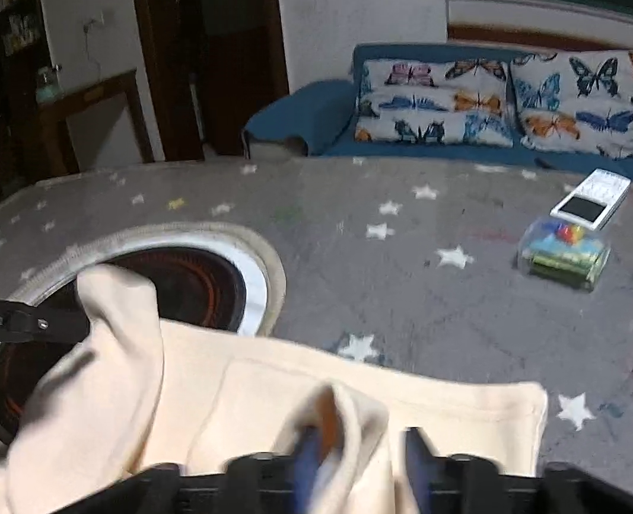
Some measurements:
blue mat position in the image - not in view
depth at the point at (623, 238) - 32.5 centimetres
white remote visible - true
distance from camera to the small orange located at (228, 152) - not in this picture
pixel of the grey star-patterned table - (420, 286)
